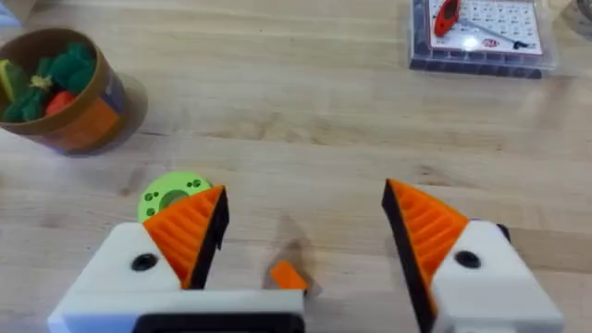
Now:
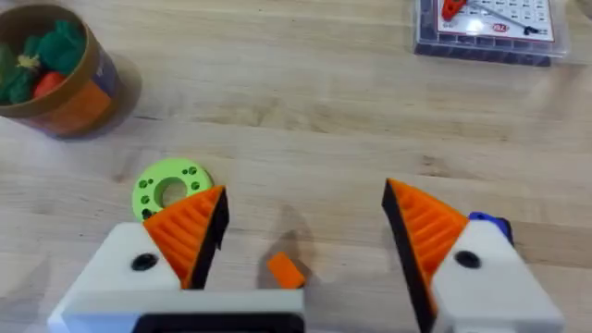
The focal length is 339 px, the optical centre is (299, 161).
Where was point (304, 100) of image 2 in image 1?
[304, 114]
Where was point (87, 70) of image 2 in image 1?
[96, 89]
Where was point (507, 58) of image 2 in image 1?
[499, 71]
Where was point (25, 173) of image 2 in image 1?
[34, 188]
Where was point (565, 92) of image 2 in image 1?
[557, 103]
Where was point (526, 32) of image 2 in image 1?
[516, 47]
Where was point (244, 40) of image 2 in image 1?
[246, 58]
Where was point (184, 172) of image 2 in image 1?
[188, 185]
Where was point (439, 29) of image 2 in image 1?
[432, 45]
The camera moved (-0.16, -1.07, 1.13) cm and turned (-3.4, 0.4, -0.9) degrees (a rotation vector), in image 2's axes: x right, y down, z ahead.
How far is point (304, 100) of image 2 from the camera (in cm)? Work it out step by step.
Same point in image 1: (304, 114)
Lens distortion: small
Corrected for the turn = (304, 114) rotated by (3.4, -0.4, 0.9) degrees = (303, 93)
Disparity in y = 93 - 100 = -7 px, too small to triangulate
Depth ~ 44.5 cm
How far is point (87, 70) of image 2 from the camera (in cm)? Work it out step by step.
Same point in image 1: (96, 89)
Lens distortion: small
Corrected for the turn = (96, 89) rotated by (3.4, -0.4, 0.9) degrees = (91, 64)
Disparity in y = 64 - 70 = -6 px, too small to triangulate
Depth ~ 36.0 cm
